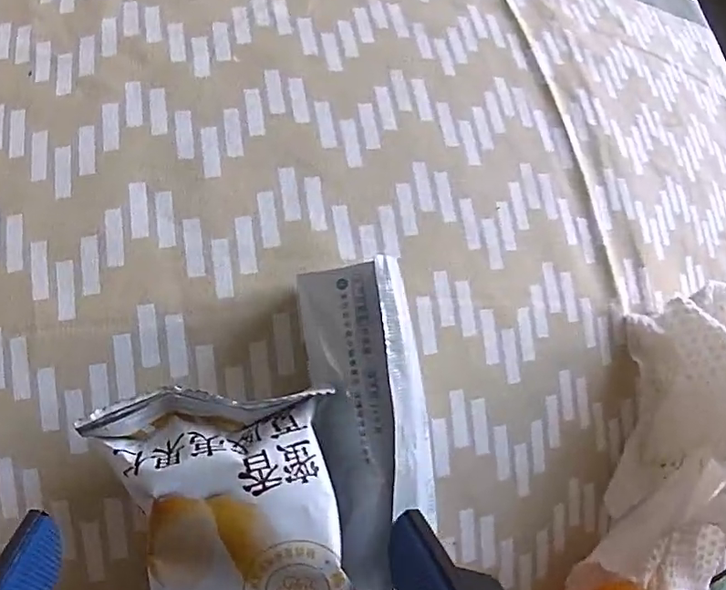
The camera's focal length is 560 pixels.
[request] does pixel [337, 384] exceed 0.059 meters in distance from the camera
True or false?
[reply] True.
